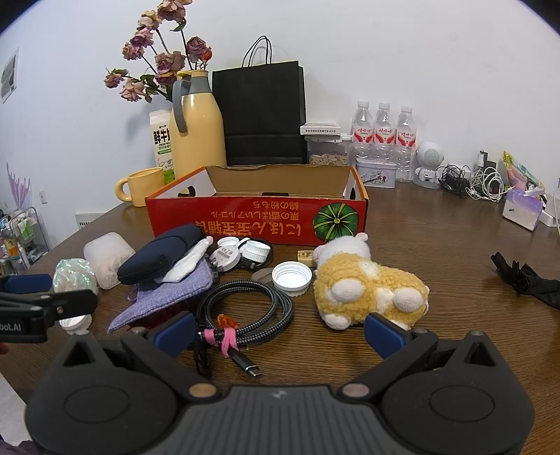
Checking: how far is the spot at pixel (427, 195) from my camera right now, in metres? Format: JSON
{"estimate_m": 0.575}
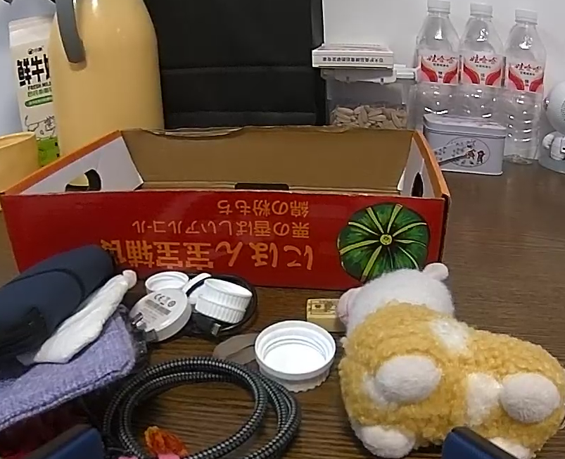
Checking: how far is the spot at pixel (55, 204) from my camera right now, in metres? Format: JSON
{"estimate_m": 0.354}
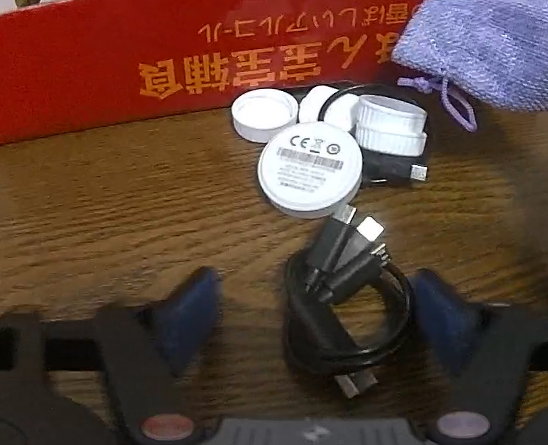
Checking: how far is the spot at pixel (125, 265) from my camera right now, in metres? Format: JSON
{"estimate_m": 0.182}
